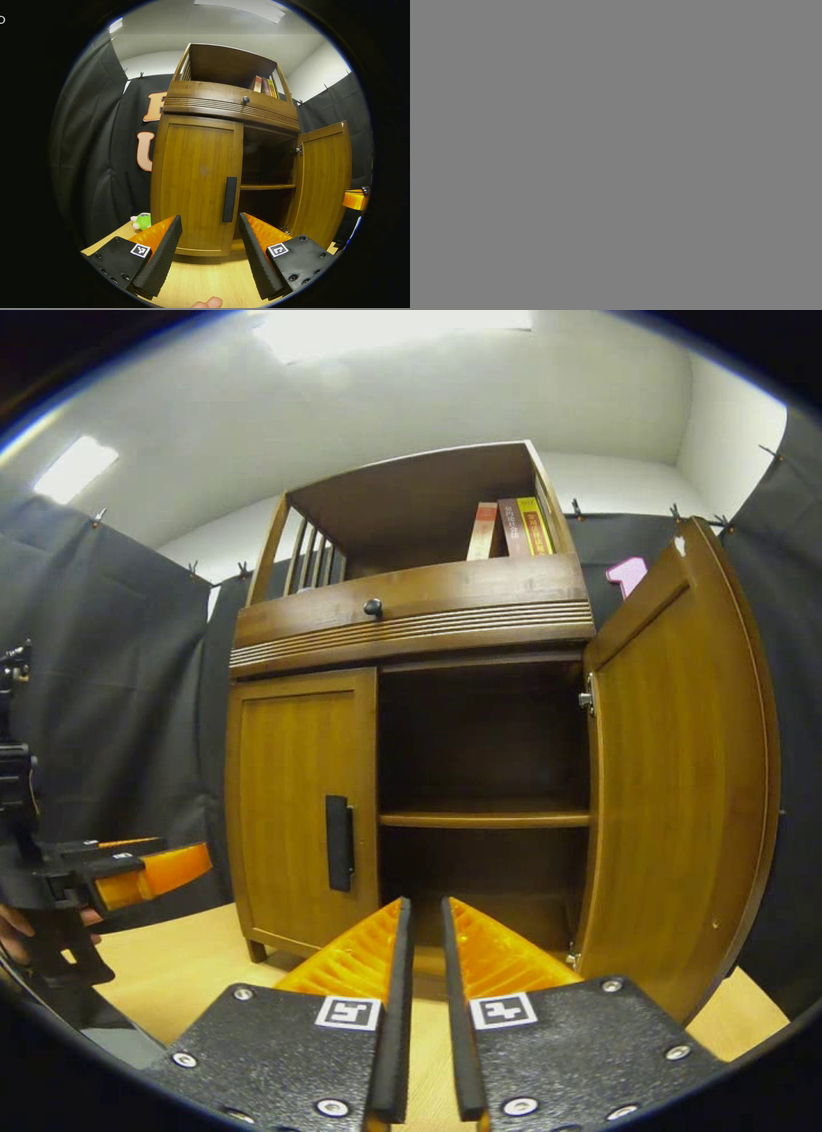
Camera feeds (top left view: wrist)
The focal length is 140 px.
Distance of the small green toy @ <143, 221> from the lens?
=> I'd say 55.1 cm.
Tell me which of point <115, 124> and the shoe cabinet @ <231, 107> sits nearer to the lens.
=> It's the shoe cabinet @ <231, 107>.
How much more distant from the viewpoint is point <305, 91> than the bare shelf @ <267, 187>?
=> Looks like 108.8 cm.
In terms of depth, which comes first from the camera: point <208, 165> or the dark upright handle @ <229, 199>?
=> The dark upright handle @ <229, 199>, by the look of it.
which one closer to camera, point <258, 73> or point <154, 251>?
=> Point <154, 251>, it seems.
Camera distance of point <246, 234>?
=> 10.4 cm or so.
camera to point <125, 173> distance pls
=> Somewhere near 101.6 cm.
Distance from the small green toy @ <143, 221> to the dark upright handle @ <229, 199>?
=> My estimate is 50.2 cm.
